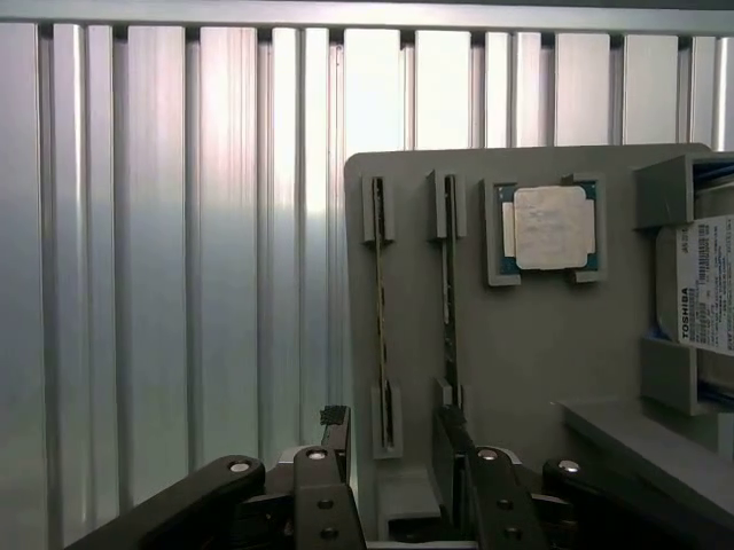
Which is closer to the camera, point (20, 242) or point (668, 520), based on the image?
point (668, 520)

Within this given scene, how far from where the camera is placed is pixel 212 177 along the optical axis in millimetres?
250

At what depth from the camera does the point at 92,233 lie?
24.9 cm

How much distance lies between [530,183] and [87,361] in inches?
10.38

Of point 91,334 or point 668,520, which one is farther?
point 91,334

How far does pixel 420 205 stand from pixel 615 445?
14.9 cm

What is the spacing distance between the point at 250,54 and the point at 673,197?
233 mm

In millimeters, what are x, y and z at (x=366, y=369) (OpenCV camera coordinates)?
(0, 48, 245)

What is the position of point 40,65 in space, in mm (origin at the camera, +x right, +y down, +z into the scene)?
(-181, -120, 248)

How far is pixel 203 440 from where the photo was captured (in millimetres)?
252

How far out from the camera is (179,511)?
81 millimetres

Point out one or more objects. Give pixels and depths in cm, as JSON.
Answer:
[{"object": "grey holder", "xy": [540, 345], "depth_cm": 24.8}, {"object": "square processor chip", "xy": [549, 228], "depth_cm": 23.4}, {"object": "hard drive", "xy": [700, 287], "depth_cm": 21.1}, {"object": "metal table", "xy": [172, 287], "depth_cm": 25.0}, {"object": "ram", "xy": [381, 309], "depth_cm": 24.1}]

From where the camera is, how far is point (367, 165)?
0.246 metres

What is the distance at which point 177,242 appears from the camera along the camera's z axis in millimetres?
250

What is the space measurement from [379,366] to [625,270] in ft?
0.480

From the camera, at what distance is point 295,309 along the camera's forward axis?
253 mm

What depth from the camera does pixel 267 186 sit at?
9.92 inches
